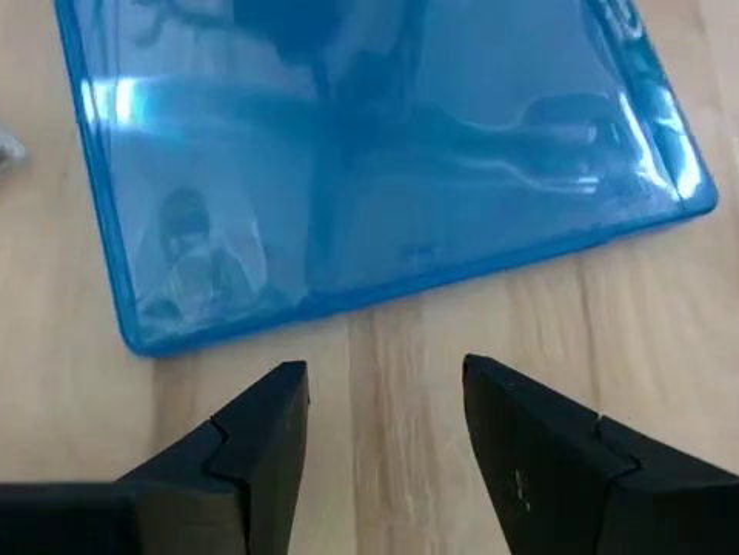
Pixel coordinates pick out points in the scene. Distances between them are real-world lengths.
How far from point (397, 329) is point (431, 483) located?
39 millimetres

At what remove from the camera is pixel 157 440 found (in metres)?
0.109

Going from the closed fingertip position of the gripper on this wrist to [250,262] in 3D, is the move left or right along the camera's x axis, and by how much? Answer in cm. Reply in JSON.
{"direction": "left", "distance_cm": 3.2}

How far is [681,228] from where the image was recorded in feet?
0.536

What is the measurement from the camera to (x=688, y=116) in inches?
6.93

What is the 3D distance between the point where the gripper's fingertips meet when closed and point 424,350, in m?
0.024

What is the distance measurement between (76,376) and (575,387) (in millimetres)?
127

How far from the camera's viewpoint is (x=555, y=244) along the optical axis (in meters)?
0.144

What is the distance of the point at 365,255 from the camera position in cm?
12.9

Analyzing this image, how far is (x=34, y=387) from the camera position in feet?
0.342

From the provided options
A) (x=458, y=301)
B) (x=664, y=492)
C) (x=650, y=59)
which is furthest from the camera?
(x=650, y=59)

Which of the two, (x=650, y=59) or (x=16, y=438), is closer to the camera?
(x=16, y=438)

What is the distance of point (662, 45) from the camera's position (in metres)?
0.181

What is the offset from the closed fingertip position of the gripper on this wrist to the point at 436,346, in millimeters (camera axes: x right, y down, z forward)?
(15, -2, 22)

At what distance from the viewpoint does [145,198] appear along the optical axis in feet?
0.390

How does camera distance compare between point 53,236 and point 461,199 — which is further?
point 461,199

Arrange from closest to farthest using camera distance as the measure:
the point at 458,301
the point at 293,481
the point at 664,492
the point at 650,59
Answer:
the point at 664,492 < the point at 293,481 < the point at 458,301 < the point at 650,59

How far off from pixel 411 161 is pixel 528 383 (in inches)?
2.82

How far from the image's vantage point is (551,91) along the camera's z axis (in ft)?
0.509

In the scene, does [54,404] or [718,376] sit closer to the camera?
[54,404]

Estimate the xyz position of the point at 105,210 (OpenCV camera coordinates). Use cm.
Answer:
(-6.4, -1.6, 11.6)

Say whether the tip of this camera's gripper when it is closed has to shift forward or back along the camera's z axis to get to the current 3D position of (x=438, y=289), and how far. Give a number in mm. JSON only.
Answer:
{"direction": "forward", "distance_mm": 26}

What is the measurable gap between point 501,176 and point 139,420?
113 millimetres

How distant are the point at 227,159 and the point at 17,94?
53 millimetres

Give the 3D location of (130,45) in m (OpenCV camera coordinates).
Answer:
(-0.063, -0.061, 0.127)

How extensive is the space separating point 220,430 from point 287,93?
96 millimetres

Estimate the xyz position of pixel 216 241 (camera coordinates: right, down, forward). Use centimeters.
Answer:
(-3.8, -0.9, 12.1)
